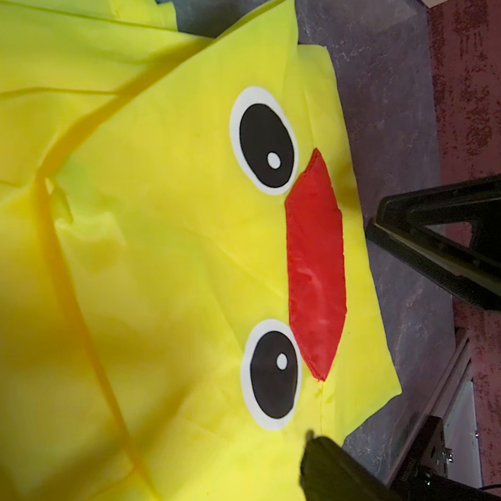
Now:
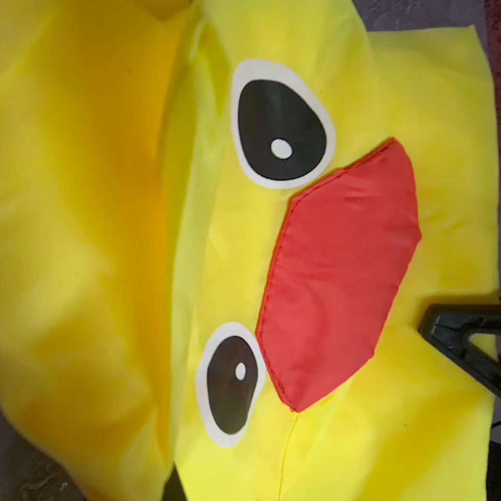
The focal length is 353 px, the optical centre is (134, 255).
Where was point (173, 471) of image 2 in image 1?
moved
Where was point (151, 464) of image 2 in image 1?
moved
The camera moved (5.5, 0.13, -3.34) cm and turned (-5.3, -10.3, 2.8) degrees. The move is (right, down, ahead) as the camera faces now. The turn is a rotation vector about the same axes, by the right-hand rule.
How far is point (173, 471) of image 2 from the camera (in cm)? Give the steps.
In image 1: it moved, so can't triangulate
Estimated depth ≈ 8.1 cm
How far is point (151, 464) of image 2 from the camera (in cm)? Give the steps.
In image 1: it moved, so can't triangulate
Estimated depth ≈ 7.9 cm
